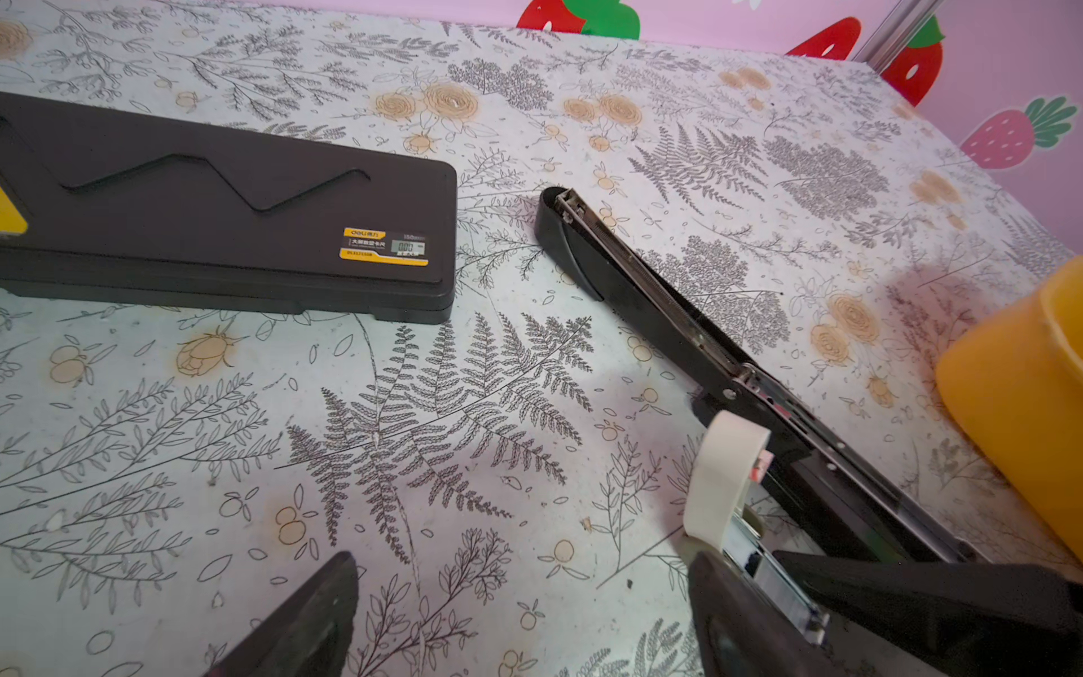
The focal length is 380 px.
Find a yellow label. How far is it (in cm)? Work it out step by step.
Location: (355, 255)
Endpoints: (340, 253), (427, 261)
Apparent size = sqrt((427 - 340)^2 + (261 - 253)^2) = 87 px
Actual size ≈ 3.8 cm
Distance from the camera = focal length * actual size / apparent size = 380 * 3.8 / 87 = 16.6 cm
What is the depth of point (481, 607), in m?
0.145
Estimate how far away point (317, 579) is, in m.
0.082
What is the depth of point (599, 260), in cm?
20.8
